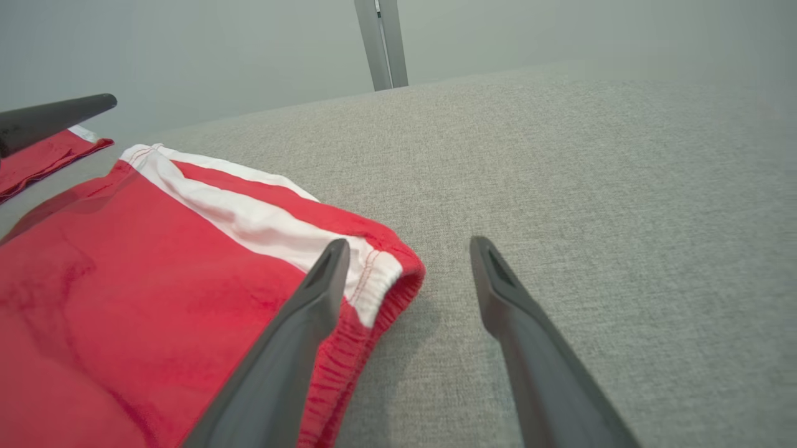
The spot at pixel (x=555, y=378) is 6.3 cm above the table.
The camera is 13.2 cm above the table.
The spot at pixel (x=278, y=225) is 1.8 cm above the table.
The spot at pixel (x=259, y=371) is 7.1 cm above the table.
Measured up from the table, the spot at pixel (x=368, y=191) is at 0.0 cm.
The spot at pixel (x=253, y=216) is 1.6 cm above the table.
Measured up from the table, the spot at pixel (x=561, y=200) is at 0.0 cm.
